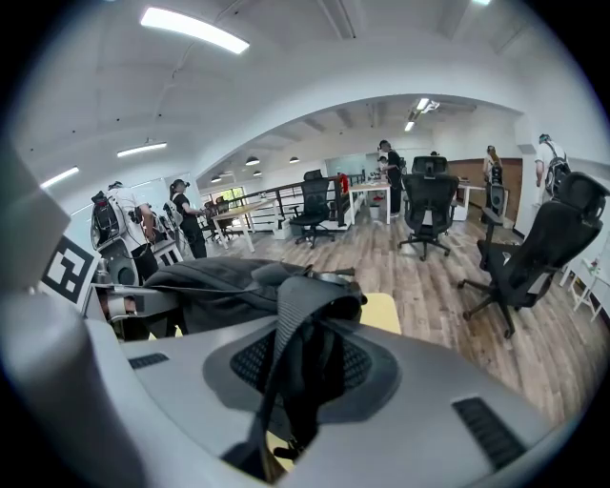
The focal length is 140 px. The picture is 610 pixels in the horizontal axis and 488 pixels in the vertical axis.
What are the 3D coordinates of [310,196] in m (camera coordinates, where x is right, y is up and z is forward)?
(0.047, 0.842, 2.421)

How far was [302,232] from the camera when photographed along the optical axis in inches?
112.84

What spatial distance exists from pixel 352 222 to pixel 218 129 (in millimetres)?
4077

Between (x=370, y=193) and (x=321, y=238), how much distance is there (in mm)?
4498

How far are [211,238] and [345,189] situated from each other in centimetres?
422.5

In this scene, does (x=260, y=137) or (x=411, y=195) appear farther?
(x=260, y=137)

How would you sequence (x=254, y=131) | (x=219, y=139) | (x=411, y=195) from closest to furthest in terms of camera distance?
(x=411, y=195)
(x=254, y=131)
(x=219, y=139)

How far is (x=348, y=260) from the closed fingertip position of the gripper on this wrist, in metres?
1.759

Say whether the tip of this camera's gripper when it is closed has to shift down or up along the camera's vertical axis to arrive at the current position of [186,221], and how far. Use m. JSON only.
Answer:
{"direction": "up", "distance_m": 0.423}

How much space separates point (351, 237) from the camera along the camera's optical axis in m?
2.375

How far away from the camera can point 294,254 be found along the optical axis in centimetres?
221.3

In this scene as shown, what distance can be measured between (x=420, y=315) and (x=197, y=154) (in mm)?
6027

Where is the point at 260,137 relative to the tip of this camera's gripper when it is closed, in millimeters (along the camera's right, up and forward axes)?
(-1001, 2365, 2474)

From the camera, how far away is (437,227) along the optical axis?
3.949ft

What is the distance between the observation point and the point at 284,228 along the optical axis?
9.277 ft

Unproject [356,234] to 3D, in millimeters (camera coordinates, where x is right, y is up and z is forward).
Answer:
(869, 179, 2442)

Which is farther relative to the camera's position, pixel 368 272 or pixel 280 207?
pixel 280 207

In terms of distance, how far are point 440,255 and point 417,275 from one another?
59.6 cm

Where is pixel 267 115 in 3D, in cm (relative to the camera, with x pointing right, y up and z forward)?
(-79.2, 255.0, 220.2)

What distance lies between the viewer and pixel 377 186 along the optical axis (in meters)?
2.549

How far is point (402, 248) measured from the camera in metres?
1.787

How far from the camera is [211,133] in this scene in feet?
9.411

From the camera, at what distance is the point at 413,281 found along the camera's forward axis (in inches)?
48.08

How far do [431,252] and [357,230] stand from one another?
1326mm

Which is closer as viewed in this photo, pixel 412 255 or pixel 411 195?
pixel 411 195

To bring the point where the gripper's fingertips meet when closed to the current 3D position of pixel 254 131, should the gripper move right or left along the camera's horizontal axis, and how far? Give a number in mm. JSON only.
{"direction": "left", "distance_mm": 1123}

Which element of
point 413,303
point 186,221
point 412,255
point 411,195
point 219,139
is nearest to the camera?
point 413,303
